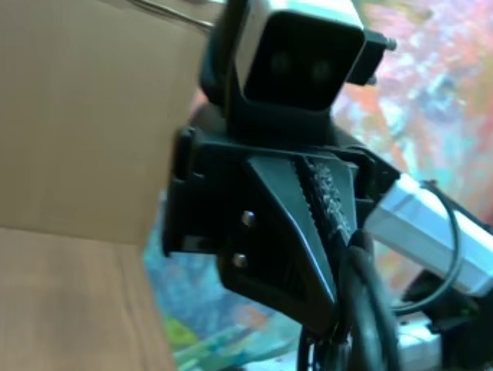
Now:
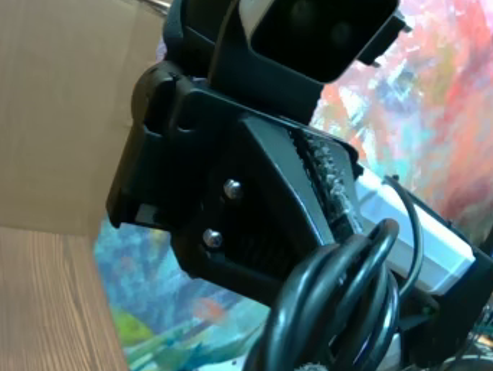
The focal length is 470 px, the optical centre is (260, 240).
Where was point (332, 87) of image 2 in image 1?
[371, 98]
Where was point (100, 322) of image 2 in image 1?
[150, 326]
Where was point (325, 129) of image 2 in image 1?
[364, 139]
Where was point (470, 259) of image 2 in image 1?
out of view
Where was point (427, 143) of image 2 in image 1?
[469, 152]
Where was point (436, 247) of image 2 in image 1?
[474, 249]
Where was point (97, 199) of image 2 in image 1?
[145, 209]
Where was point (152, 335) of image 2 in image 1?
[197, 340]
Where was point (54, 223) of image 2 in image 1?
[107, 232]
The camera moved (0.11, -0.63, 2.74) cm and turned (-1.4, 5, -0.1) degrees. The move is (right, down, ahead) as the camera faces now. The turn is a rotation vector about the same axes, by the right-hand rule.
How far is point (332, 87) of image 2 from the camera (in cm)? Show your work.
In image 1: (371, 98)
Lens distortion: small
Without the rotation = (371, 98) rotated by (1.4, -5, 0.1) degrees = (329, 88)
Shift in x = 329 - 332 = -3 px, too small to triangulate
Depth by eye ≈ 99.5 cm
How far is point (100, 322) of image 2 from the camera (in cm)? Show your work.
In image 1: (150, 326)
Lens distortion: small
Without the rotation = (150, 326) rotated by (1.4, -5, 0.1) degrees = (106, 316)
Shift in x = 106 - 100 = 6 px, too small to triangulate
Depth by eye ≈ 71.5 cm
